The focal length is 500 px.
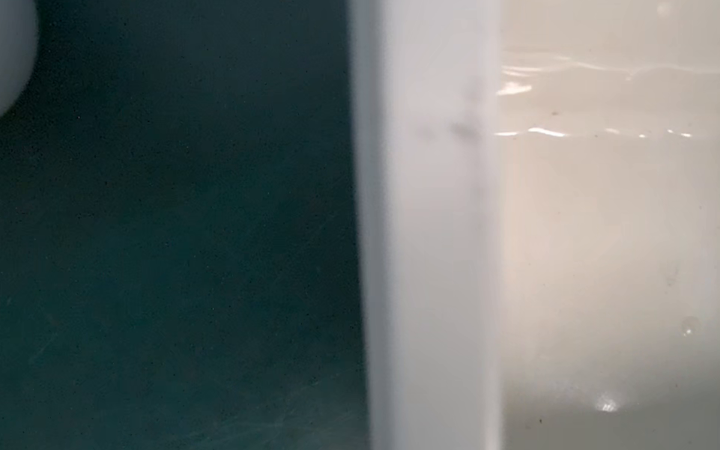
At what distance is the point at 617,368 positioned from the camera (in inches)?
7.48

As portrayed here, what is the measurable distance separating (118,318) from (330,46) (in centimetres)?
11.3

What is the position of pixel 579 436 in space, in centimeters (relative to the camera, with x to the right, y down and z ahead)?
(9.2, 8.3, 19.3)

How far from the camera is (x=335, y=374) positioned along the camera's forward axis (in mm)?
190

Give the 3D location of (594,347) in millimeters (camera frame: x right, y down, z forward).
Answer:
(96, 47, 189)

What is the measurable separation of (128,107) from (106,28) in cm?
2.3

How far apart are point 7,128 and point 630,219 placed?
216mm

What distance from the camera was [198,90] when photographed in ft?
0.60

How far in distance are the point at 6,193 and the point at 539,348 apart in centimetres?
19.0

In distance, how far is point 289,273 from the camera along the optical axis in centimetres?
18.8

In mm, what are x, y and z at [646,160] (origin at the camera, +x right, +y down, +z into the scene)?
(112, -23, 181)

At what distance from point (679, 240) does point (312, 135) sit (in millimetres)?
148

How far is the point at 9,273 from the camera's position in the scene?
0.18 m

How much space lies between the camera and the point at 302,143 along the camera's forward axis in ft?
0.61

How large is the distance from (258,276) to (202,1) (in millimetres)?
87

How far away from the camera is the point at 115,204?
184 mm

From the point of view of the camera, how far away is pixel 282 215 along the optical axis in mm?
186

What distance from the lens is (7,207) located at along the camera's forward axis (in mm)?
183
